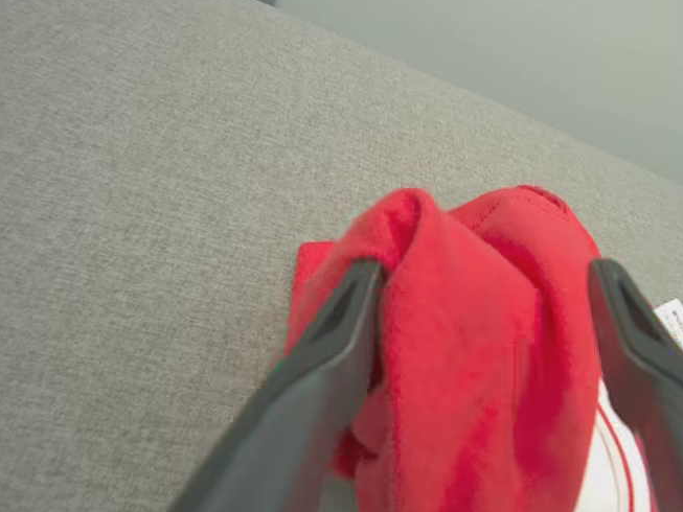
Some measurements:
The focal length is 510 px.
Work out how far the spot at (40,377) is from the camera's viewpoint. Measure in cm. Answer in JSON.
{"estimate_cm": 15.6}
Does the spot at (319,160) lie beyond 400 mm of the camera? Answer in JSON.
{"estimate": false}
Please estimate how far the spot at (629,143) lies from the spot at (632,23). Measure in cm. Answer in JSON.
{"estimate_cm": 16.7}
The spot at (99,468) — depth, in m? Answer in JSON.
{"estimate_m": 0.147}
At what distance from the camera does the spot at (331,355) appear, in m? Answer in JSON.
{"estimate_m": 0.081}
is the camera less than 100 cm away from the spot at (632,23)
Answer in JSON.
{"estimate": true}
